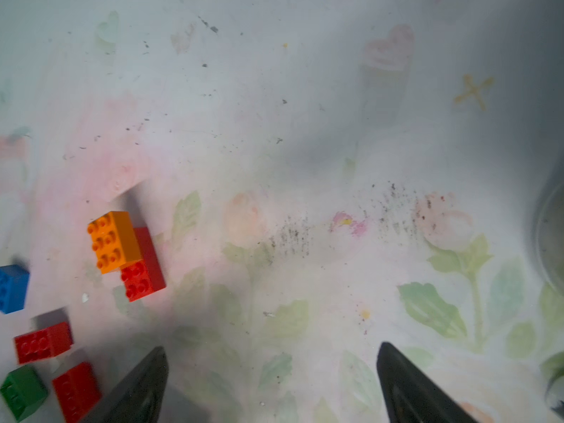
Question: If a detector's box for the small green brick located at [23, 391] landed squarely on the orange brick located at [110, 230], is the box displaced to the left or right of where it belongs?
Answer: right

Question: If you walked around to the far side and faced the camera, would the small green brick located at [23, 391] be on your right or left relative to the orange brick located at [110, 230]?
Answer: right

